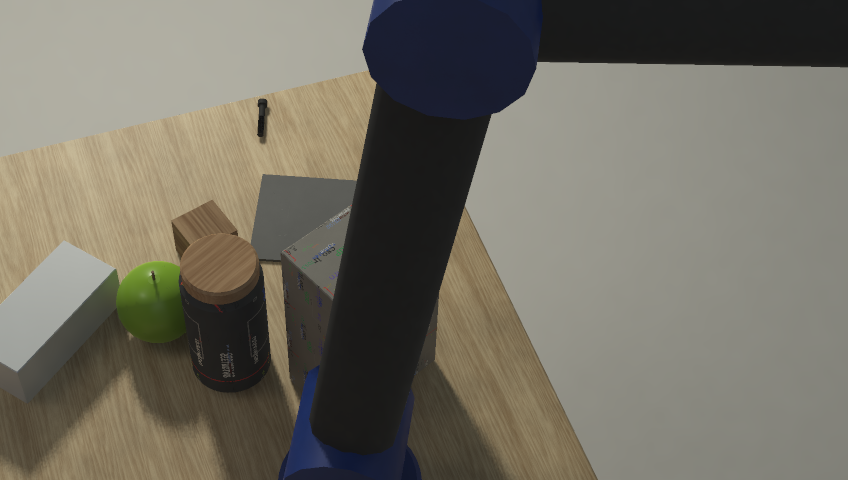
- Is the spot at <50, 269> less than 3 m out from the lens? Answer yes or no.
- yes
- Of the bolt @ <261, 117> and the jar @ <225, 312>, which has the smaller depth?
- the jar
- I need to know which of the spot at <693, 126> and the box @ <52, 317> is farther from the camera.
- the spot at <693, 126>
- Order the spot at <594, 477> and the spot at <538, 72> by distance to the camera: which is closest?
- the spot at <594, 477>
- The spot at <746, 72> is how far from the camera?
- 2.36 m
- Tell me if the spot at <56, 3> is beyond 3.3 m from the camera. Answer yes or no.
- no
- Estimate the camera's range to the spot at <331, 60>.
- 2.35 m
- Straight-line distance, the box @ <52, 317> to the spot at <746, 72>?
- 1.42 m
